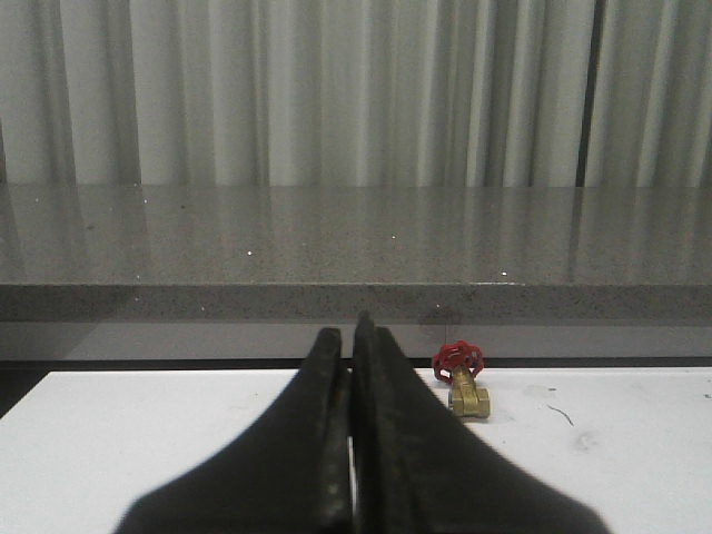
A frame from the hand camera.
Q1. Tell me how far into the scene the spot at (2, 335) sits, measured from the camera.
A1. approx. 579 mm

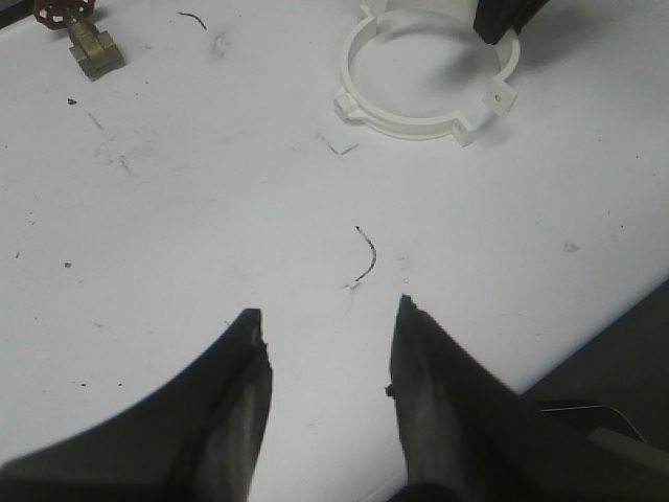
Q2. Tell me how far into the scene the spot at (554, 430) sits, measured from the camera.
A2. approx. 73 mm

